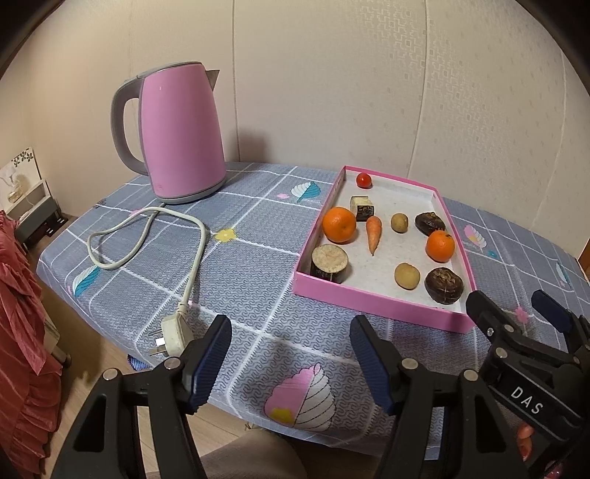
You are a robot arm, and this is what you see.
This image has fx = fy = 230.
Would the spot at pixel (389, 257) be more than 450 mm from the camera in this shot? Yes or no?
no
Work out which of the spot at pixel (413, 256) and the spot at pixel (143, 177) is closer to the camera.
the spot at pixel (413, 256)
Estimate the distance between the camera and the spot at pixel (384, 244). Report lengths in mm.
268 mm
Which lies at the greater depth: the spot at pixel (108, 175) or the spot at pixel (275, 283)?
the spot at pixel (108, 175)
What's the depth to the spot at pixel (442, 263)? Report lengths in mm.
241 mm
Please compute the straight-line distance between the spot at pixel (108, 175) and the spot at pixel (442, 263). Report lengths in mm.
1155 mm
